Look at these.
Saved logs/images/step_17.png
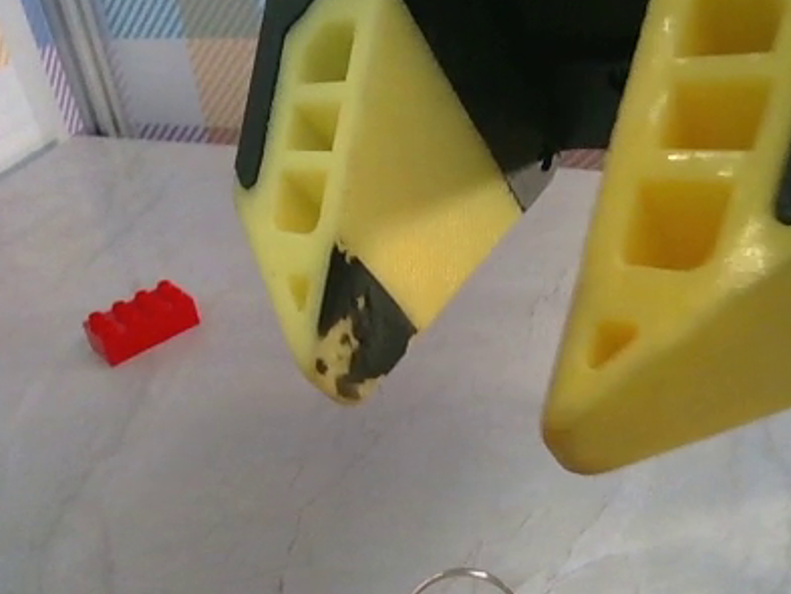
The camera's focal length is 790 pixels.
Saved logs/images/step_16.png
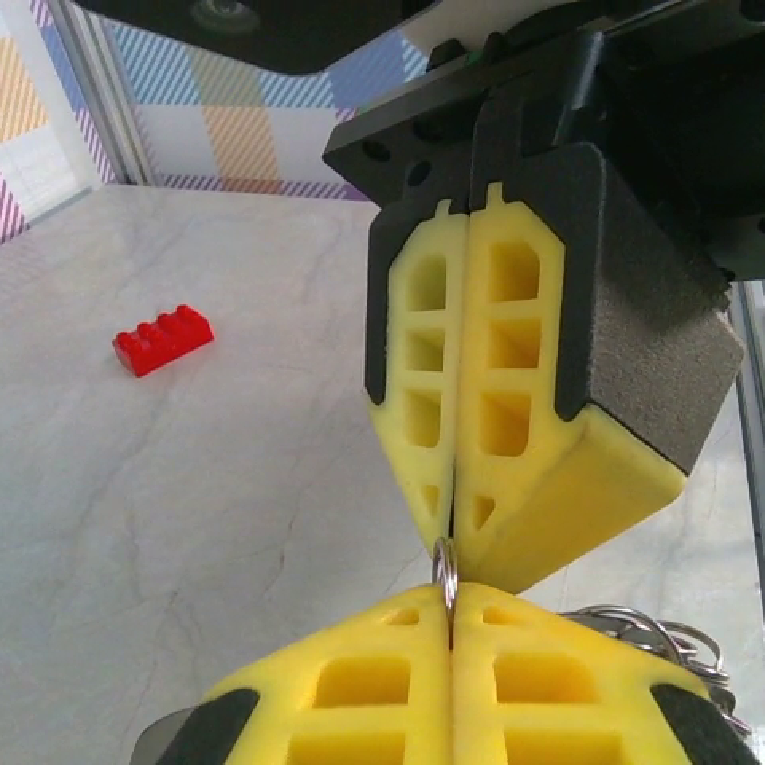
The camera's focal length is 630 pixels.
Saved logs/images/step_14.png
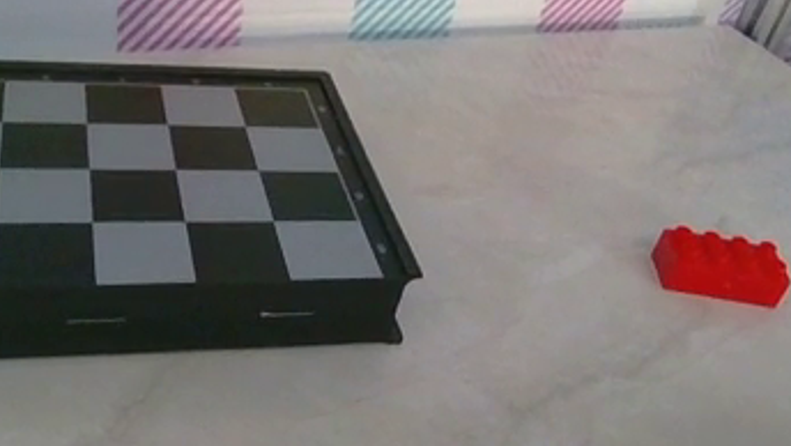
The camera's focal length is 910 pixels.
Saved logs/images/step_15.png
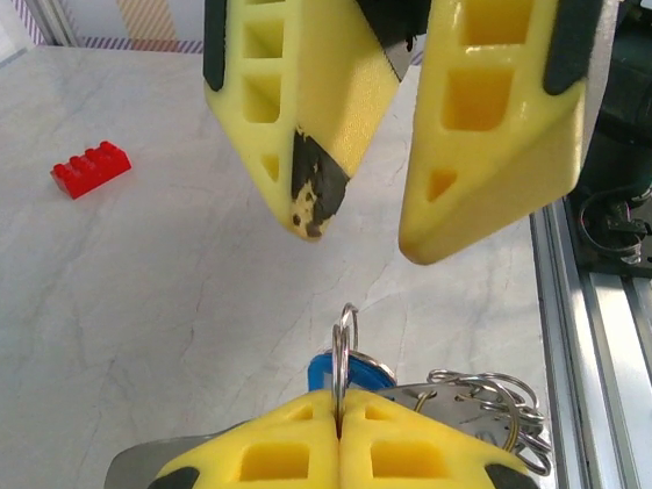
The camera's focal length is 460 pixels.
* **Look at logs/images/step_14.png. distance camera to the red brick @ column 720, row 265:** 47.8 centimeters
